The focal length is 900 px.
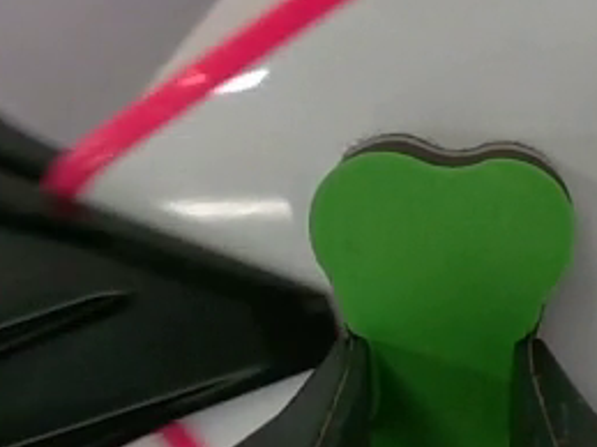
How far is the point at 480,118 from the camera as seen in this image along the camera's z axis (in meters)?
0.150

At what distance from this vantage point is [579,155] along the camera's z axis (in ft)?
0.490

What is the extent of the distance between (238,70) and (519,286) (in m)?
0.059

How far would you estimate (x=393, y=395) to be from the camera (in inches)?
5.83

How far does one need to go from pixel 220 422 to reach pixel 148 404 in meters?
0.015

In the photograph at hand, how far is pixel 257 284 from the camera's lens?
15.8 centimetres

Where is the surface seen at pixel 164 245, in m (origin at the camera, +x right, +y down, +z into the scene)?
(-0.022, 0.004, 0.157)

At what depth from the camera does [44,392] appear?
161mm

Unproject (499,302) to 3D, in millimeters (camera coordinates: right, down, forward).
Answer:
(32, 13, 142)

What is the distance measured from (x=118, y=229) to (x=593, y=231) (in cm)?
8.1

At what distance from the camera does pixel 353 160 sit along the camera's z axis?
14.2 centimetres

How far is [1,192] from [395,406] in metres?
0.072

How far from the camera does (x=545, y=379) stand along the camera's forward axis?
0.392ft

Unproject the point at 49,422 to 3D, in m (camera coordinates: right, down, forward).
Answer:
(-0.042, 0.034, 0.162)

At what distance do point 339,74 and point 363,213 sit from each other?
2.5 cm

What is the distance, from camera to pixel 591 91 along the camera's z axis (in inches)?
5.76

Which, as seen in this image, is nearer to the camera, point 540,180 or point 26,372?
point 540,180

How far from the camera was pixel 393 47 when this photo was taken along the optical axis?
149mm

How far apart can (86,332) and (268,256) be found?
33mm
